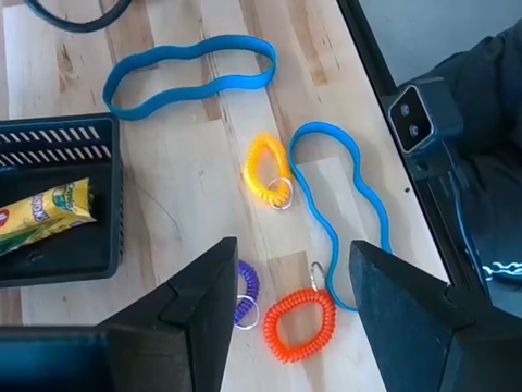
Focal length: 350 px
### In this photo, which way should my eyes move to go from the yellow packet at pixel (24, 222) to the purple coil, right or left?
Right.

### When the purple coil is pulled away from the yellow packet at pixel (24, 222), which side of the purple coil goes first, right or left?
Right.

